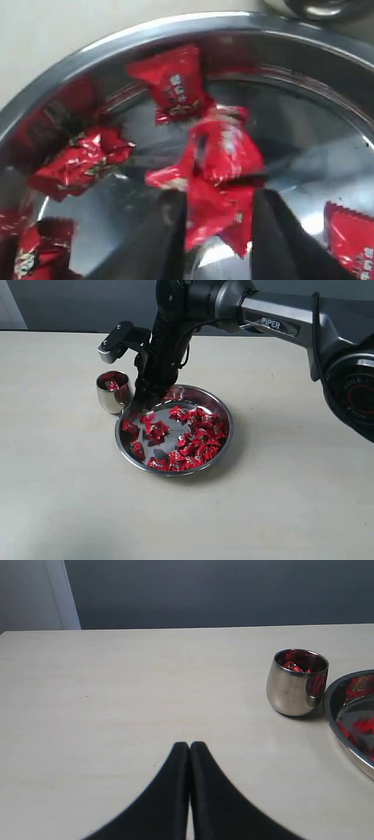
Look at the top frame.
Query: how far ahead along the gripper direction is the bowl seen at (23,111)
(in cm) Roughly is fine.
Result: 6
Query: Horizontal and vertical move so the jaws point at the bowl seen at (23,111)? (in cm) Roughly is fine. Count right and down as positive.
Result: (-7, -1)
